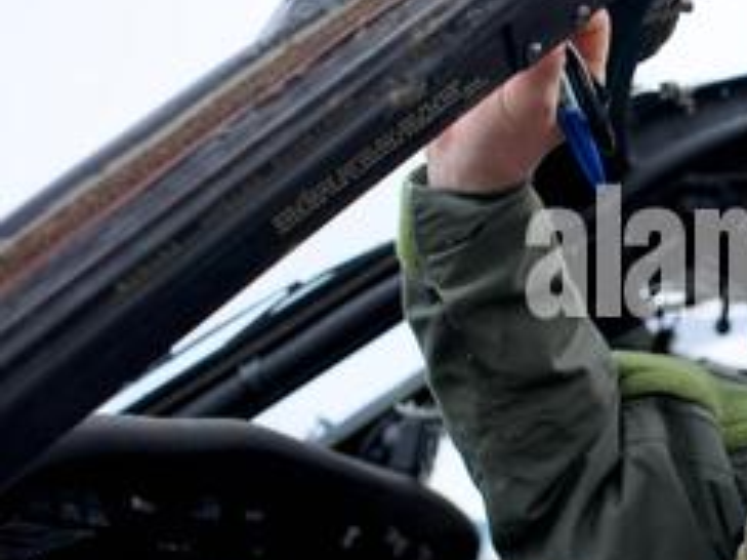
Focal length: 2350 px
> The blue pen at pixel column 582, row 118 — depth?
58.3 inches
